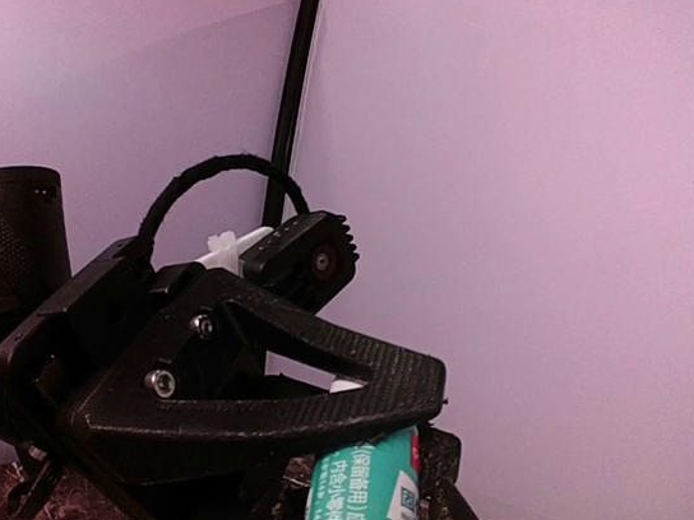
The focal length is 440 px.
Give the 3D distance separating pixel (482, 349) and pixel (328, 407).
About 57.6 cm.
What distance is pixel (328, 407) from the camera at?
About 8.6 cm.
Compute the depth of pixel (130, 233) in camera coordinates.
About 68.1 cm.
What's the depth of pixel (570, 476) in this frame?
About 51.0 cm.
